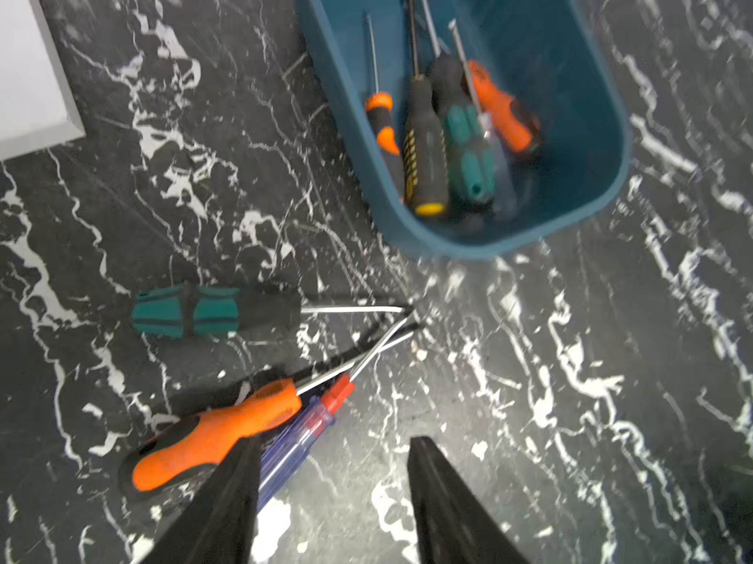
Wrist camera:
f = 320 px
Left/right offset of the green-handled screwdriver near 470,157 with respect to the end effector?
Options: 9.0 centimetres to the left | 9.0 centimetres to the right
9.0 centimetres to the right
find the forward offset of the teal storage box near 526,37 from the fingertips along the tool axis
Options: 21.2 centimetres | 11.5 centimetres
21.2 centimetres
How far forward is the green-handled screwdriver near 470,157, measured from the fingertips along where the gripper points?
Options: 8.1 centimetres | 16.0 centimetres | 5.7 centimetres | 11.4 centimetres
16.0 centimetres
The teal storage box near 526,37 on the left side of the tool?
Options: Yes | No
No
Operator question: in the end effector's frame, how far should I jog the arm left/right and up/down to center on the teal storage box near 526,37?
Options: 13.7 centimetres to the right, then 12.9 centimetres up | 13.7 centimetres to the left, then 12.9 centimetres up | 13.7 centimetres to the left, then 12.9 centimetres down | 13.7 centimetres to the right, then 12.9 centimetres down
13.7 centimetres to the right, then 12.9 centimetres up
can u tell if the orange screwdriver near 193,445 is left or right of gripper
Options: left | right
left
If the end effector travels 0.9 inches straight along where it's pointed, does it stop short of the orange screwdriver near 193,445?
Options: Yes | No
Yes
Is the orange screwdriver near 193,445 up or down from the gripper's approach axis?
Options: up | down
down
